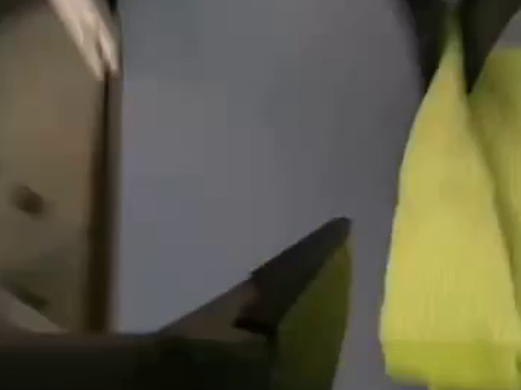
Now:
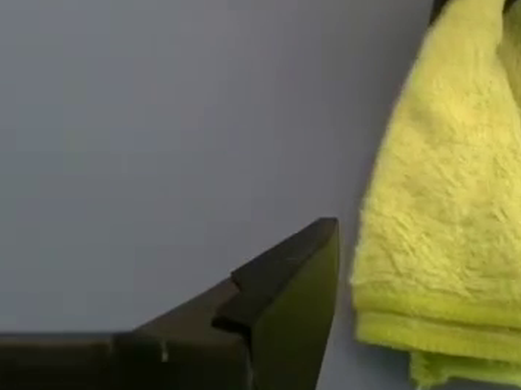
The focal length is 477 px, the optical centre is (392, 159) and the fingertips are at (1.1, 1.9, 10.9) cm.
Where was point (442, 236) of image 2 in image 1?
[435, 293]
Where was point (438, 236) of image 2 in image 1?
[432, 293]
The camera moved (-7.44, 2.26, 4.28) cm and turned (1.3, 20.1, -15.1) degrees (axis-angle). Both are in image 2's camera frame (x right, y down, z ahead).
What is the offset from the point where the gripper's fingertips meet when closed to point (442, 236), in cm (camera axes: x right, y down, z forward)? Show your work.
Match in image 1: (435, 293)
Lens distortion: small
With the camera's turn undone = (435, 293) rotated by (-1.3, -20.1, 15.1) degrees = (226, 295)
Shift in x = 226 - 442 = -216 px
Pixels from centre = 226 - 392 = -166 px
Depth = (focal length * move right - pixels from centre * move ahead) / shift = (477 * (-7.44) - (-166) * 4.28) / (-216) = (-3548.88 - (-710.48)) / (-216) = -2838.4 / (-216) = 13.1 cm
Right of the camera = (x - centre x) * depth / focal length = (442 - 392) * 13.1 / 477 = 1.4 cm
Down from the camera = (y - centre y) * depth / focal length = (236 - 159) * 13.1 / 477 = 2.1 cm
Offset = (right, down, depth) - fingertips = (1.4, 2.1, 13.1) - (1.1, 1.9, 10.9) = (0.3, 0.2, 2.2) cm
Would the fingertips close on that exact spot? no
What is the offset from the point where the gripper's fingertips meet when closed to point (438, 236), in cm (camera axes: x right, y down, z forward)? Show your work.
Match in image 1: (432, 293)
Lens distortion: small
With the camera's turn undone = (432, 293) rotated by (-1.3, -20.1, 15.1) degrees = (222, 295)
Shift in x = 222 - 438 = -216 px
Pixels from centre = 222 - 392 = -170 px
Depth = (focal length * move right - pixels from centre * move ahead) / shift = (477 * (-7.44) - (-170) * 4.28) / (-216) = (-3548.88 - (-727.6)) / (-216) = -2821.28 / (-216) = 13.1 cm
Right of the camera = (x - centre x) * depth / focal length = (438 - 392) * 13.1 / 477 = 1.3 cm
Down from the camera = (y - centre y) * depth / focal length = (236 - 159) * 13.1 / 477 = 2.1 cm
Offset = (right, down, depth) - fingertips = (1.3, 2.1, 13.1) - (1.1, 1.9, 10.9) = (0.2, 0.2, 2.2) cm
Would the fingertips close on that exact spot? no
